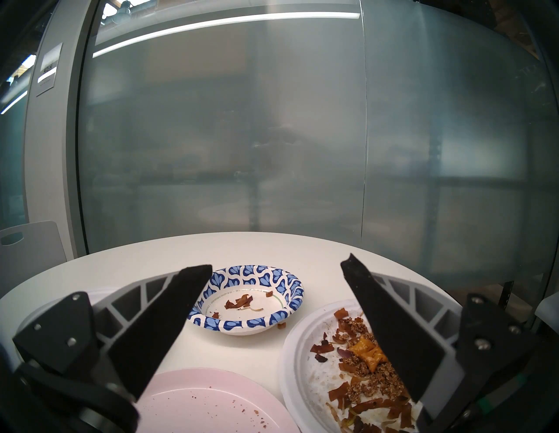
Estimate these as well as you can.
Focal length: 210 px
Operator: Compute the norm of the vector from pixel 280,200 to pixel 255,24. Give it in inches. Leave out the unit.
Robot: 28.0
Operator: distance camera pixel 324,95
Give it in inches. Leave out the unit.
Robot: 30.2
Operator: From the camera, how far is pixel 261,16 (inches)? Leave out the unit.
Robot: 28.9
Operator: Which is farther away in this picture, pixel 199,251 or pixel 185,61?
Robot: pixel 185,61
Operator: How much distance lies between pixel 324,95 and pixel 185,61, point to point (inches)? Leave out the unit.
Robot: 23.2
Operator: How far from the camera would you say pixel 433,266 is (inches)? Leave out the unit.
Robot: 33.1
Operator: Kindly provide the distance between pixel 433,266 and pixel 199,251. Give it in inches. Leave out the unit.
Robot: 37.1
